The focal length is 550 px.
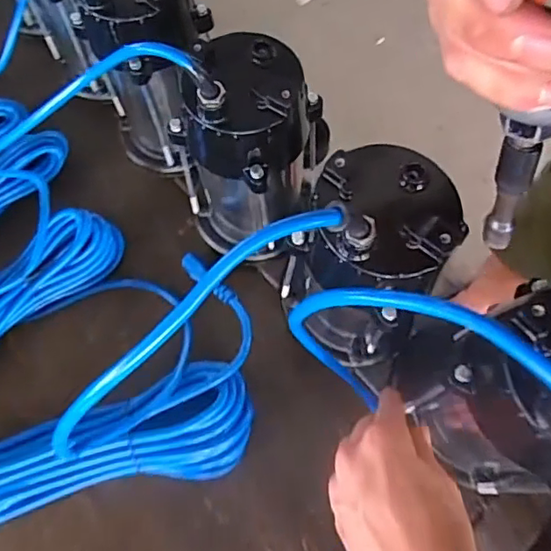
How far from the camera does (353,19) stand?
1934 mm

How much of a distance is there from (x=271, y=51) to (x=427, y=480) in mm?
285

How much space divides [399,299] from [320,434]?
299 mm

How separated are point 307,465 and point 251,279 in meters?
0.164

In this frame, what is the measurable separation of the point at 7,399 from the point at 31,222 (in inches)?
6.78

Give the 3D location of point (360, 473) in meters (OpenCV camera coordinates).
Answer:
(0.049, 0.110, 0.363)

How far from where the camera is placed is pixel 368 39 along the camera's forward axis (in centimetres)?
196.9

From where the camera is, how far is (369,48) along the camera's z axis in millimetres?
2002

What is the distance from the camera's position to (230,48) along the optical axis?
0.358 m

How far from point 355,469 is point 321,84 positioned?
1920 mm

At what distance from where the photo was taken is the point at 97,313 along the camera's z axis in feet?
1.781

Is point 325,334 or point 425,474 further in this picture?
point 325,334

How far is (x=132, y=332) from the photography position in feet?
1.802

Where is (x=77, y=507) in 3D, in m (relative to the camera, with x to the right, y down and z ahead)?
(-0.167, 0.182, 0.498)

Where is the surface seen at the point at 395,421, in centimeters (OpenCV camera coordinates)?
(7.5, 8.6, 38.3)

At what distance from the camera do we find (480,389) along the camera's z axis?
0.328 meters

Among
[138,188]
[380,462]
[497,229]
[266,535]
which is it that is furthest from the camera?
[138,188]

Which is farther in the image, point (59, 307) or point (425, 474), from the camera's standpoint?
point (59, 307)

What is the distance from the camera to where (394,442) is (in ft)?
1.199

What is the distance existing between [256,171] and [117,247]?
22.9 cm

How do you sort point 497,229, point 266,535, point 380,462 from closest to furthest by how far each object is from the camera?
point 497,229, point 380,462, point 266,535

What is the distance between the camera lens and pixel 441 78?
2.024m

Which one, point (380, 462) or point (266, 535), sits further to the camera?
point (266, 535)
